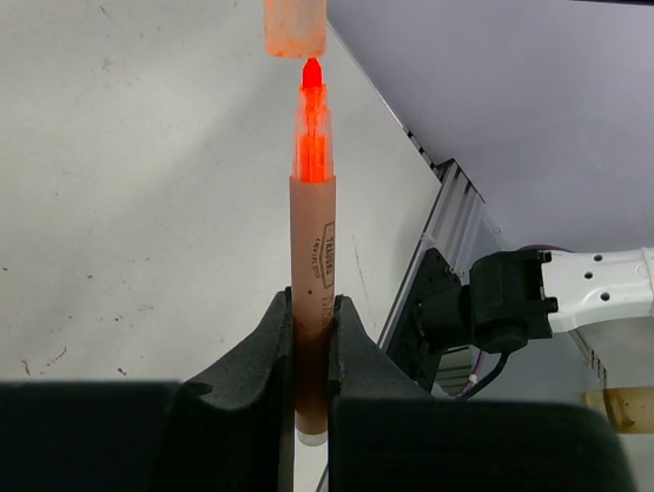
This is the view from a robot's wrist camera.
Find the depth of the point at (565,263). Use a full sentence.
In this image, the depth of the point at (565,263) is roughly 0.399 metres.

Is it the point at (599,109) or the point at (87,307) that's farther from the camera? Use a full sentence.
Comparing how far the point at (599,109) and the point at (87,307) are from the camera, the farther is the point at (599,109).

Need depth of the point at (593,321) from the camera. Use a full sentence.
From the viewpoint of this photo, the point at (593,321) is 0.394 metres away.

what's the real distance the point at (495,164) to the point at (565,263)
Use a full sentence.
A string stretched from the point at (495,164) to the point at (565,263) would measure 0.313 metres.

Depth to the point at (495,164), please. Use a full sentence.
The point at (495,164) has a depth from the camera of 0.678 metres.

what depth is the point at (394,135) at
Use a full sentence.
From where the picture was taken, the point at (394,135) is about 0.610 metres away.

